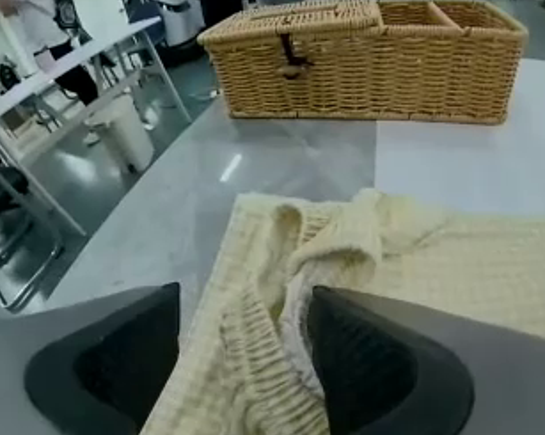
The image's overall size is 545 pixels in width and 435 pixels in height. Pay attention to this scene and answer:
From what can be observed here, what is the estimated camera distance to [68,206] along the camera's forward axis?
55.90 inches

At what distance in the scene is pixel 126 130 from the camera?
1274 millimetres

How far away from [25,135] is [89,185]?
3.135m

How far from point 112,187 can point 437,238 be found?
1.691 metres

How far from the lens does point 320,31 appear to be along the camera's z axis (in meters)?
0.188

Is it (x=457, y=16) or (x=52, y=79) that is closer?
(x=457, y=16)

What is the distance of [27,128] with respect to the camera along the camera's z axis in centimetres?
318.6

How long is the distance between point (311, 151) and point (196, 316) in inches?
6.45

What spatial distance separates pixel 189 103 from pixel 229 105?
194.0 cm

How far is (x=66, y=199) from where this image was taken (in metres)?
1.463

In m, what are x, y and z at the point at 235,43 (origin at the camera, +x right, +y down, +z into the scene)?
(-0.033, -0.163, 0.215)

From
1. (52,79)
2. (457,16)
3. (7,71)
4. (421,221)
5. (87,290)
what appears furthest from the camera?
(7,71)

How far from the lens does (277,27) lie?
19.5cm

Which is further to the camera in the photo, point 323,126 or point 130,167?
point 130,167

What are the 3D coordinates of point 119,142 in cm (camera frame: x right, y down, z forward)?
(-83.8, -38.4, 128.4)

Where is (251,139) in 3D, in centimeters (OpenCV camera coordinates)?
(-2.1, -7.9, 26.4)

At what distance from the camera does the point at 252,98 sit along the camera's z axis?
0.869 feet

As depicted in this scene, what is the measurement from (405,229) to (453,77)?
0.505 ft

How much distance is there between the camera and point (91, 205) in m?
1.390

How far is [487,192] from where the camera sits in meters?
0.176

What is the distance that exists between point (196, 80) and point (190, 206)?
8.089 ft

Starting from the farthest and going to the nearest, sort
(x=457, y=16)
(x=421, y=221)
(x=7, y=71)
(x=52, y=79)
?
(x=7, y=71), (x=52, y=79), (x=457, y=16), (x=421, y=221)
